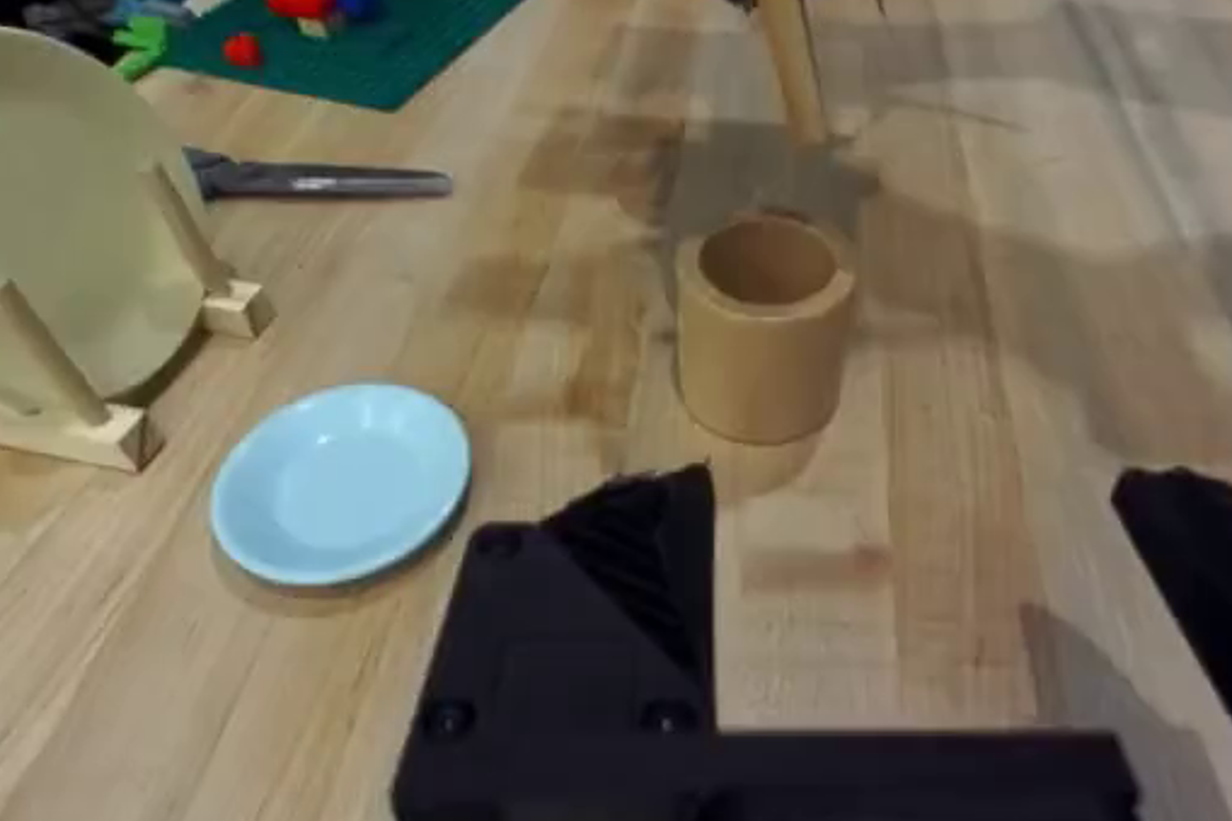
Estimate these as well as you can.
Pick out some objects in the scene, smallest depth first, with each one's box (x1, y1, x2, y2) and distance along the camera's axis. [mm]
1. light blue plate: [211, 385, 470, 586]; 284 mm
2. wooden cup: [678, 213, 857, 446]; 312 mm
3. scissors: [184, 148, 453, 201]; 393 mm
4. red block: [223, 34, 264, 68]; 464 mm
5. green plastic clip: [111, 15, 169, 82]; 478 mm

